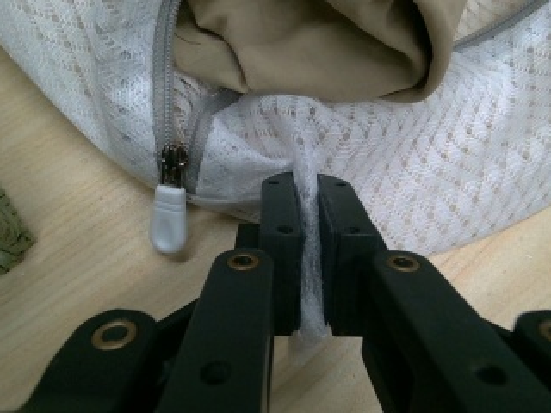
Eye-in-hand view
From the camera, how far is the tan garment at (310,42)? Roughly is fine. Answer: 8 centimetres.
How much distance separates the camera from the spot at (73,109)? Roughly is fine. Answer: 9 centimetres.
What depth does the camera see the spot at (520,277) at? Roughly is fine. Answer: 11 centimetres.
Which object, the spot at (297,141) or the spot at (498,348), has more distance to the camera? Answer: The spot at (297,141).
Estimate the distance between the camera and the spot at (303,155). Roughly is fine. Answer: 9 centimetres.
Range to the spot at (133,50)? Roughly is fine. Answer: 8 centimetres.
Find the distance between the spot at (26,186) and the camera. Roughly is fine. Answer: 11 centimetres.
